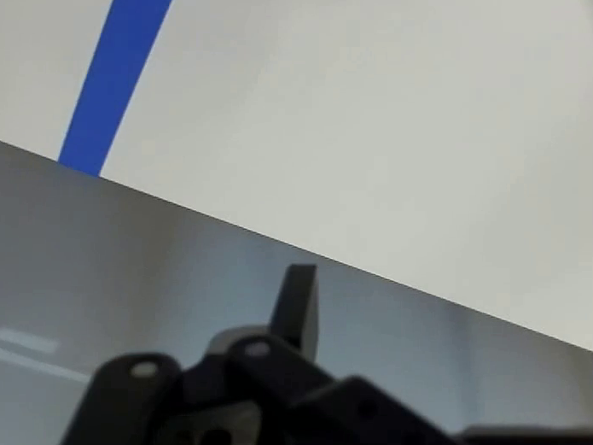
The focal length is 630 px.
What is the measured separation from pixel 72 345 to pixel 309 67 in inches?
29.65

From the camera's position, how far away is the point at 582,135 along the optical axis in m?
0.347

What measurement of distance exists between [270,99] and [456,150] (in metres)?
0.112

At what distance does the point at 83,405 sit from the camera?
0.102m

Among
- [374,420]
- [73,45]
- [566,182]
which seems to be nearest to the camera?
[374,420]

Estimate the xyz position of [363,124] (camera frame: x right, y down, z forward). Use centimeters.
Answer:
(3.8, -5.5, 35.0)

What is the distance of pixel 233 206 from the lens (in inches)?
15.87

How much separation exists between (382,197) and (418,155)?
0.040m

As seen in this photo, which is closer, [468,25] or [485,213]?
[468,25]

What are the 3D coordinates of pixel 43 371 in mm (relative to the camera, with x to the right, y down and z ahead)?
(-348, 208, 915)

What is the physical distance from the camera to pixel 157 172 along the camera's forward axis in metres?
0.385

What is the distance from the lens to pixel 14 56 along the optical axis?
1.086 feet

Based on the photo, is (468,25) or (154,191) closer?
(468,25)

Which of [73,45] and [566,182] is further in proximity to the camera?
[566,182]

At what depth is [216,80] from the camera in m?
0.335

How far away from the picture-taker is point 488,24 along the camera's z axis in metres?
0.300

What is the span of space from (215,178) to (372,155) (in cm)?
9.6

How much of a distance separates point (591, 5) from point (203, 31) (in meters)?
0.190

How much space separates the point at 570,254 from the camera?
1.391 ft

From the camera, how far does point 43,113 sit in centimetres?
35.7

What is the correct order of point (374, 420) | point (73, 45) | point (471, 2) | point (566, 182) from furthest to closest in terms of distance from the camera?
point (566, 182) → point (73, 45) → point (471, 2) → point (374, 420)

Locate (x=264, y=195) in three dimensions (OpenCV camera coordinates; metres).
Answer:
(-0.019, -0.017, 0.395)

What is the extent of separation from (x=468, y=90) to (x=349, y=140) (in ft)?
0.240
